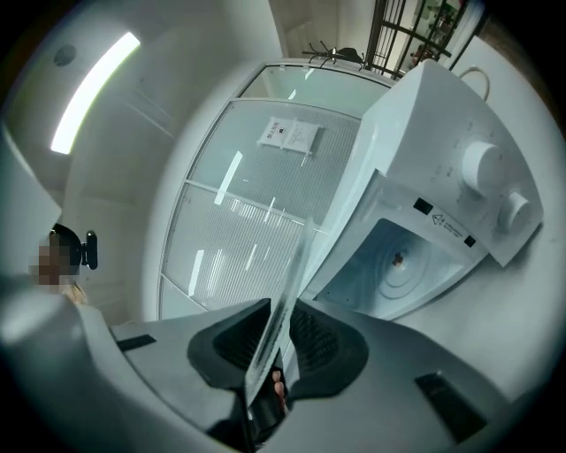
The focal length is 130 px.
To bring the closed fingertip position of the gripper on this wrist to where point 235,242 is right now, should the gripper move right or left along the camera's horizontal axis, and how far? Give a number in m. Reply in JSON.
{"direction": "left", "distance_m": 0.367}

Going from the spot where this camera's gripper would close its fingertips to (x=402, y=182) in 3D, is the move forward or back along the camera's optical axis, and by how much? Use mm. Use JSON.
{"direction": "back", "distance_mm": 22}

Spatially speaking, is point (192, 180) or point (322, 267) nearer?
point (322, 267)

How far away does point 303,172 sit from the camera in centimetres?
94.8

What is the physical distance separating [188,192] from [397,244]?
1.566 metres

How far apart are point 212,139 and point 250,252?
122.2 centimetres

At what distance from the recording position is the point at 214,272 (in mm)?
1047

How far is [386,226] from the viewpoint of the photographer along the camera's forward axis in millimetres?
375

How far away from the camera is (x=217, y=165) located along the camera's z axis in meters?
1.090

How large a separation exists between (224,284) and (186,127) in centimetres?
191.8

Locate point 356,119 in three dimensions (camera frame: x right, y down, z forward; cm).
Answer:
(64.2, -97.6, 87.4)

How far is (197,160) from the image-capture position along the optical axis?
45.02 inches

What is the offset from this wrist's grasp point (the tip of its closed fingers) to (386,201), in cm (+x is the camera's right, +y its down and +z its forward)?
(10.7, -8.3, 0.3)

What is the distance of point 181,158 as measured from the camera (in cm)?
118.7

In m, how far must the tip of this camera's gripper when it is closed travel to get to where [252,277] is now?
0.954

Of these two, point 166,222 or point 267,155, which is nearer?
point 267,155

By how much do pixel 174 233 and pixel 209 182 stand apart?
0.643 metres

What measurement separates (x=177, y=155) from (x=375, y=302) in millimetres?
2071

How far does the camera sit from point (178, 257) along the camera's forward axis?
1.139 m

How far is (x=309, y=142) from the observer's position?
3.081 ft

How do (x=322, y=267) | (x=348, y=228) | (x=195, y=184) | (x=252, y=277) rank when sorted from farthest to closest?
(x=195, y=184)
(x=252, y=277)
(x=322, y=267)
(x=348, y=228)

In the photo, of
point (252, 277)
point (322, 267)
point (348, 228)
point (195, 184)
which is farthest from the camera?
point (195, 184)

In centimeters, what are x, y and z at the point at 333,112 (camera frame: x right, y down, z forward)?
(45.0, -105.7, 91.2)

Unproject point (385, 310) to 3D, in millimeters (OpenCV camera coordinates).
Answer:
(240, 184, 242)

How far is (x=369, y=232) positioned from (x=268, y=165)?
1.037m

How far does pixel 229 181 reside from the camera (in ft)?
3.467
